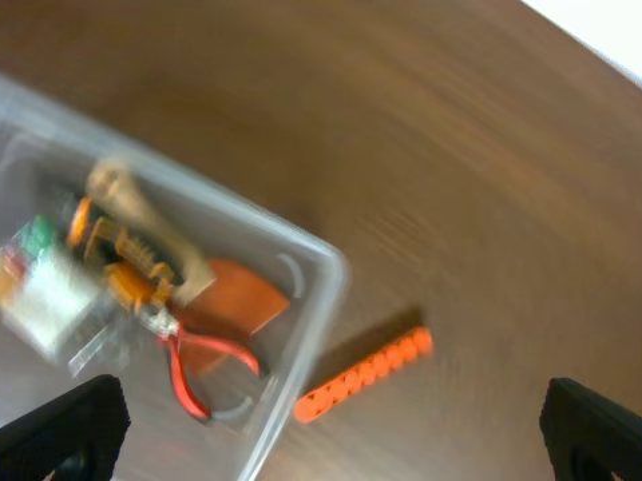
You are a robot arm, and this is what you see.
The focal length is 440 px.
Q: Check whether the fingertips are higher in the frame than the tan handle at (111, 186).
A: No.
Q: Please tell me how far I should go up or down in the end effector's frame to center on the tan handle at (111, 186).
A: Down by 3.6 cm.
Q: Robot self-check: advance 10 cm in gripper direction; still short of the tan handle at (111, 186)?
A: Yes.
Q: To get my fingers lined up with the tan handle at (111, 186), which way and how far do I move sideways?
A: Left by 17.9 cm.
